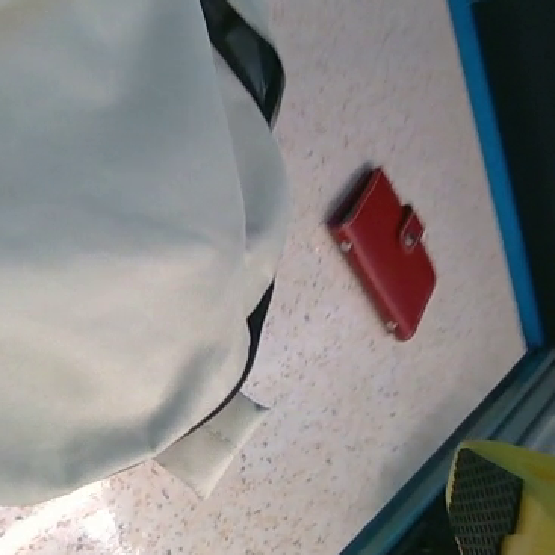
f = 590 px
Prompt: If this image were displayed normally, would the red wallet show up on the left or right half?
Response: right

Prompt: If the photo were rotated 360 degrees, which side would the red wallet end up on, left or right?
Response: right

